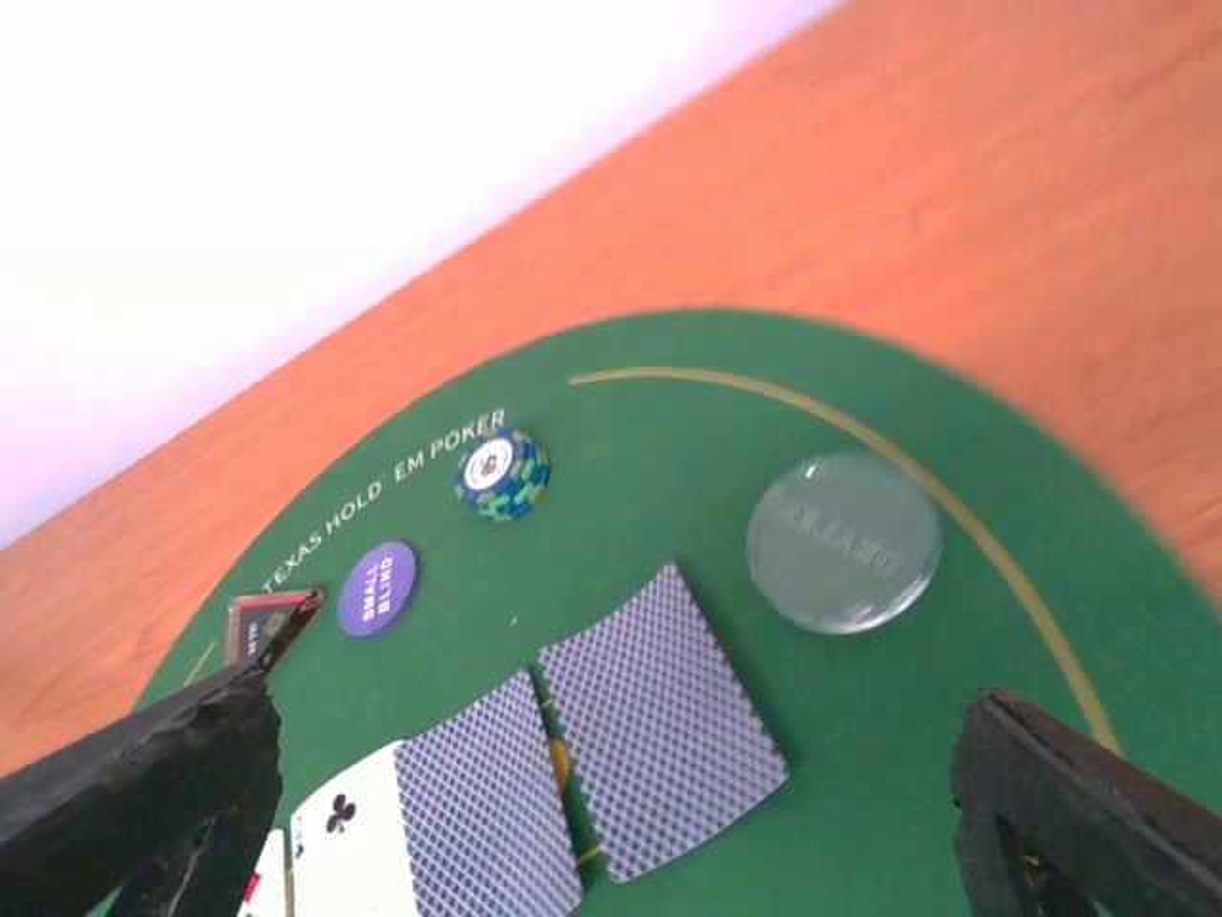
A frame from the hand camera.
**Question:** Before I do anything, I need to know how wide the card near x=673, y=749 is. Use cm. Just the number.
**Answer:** 6.1

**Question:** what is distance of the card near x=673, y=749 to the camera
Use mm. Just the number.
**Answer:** 232

